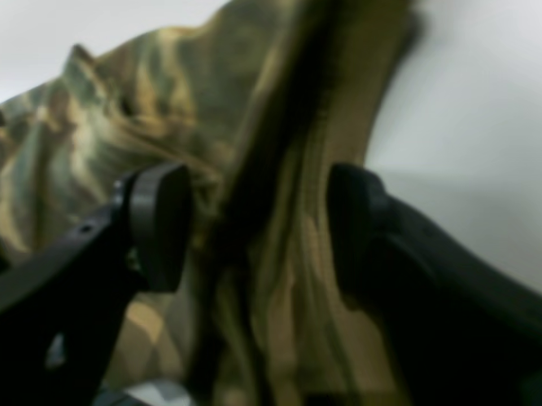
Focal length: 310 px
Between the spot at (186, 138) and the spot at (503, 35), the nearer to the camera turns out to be the spot at (503, 35).
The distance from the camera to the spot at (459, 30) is 10.3 centimetres.
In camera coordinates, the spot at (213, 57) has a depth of 13.3 centimetres.
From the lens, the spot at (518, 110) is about 9.4 centimetres away.
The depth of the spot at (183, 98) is 13.5 centimetres.
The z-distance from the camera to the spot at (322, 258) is 10.6 centimetres.
